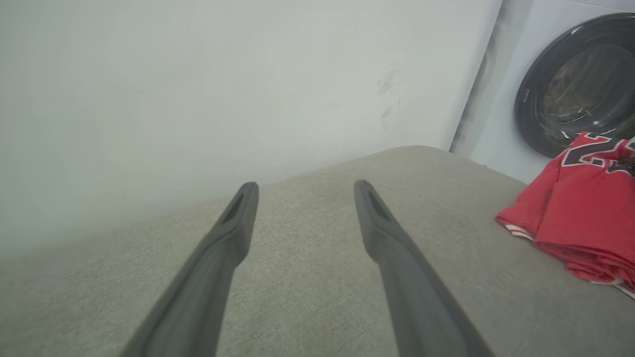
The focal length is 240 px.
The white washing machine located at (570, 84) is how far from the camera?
84.1 centimetres
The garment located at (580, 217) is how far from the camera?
25.7 centimetres
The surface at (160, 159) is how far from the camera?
42.9 centimetres
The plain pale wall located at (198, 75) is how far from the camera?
41.0 centimetres
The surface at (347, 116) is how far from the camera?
65.0 centimetres
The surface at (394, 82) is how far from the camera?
70.3 centimetres
